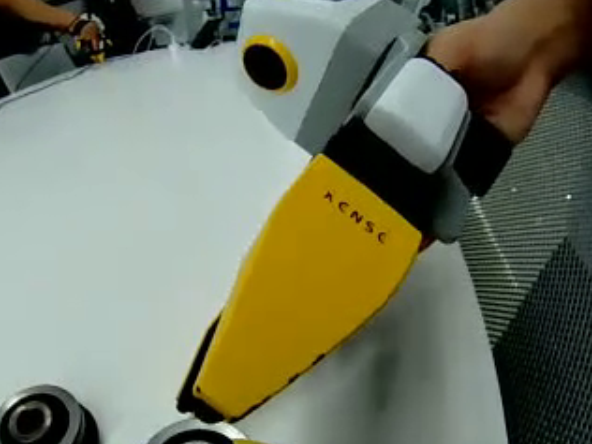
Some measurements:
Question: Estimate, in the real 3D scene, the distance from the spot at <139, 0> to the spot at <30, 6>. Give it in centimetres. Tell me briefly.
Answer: Best guess: 194.6 centimeters.

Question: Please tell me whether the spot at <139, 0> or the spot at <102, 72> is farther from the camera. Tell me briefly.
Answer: The more distant is the spot at <139, 0>.

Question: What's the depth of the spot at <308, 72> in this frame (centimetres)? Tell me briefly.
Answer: The camera is 15.5 centimeters from the spot at <308, 72>.

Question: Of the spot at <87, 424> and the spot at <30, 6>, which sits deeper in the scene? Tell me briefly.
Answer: The spot at <30, 6> is further away.

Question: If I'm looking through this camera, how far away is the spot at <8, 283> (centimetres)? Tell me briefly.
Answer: It's about 21.0 centimeters away.

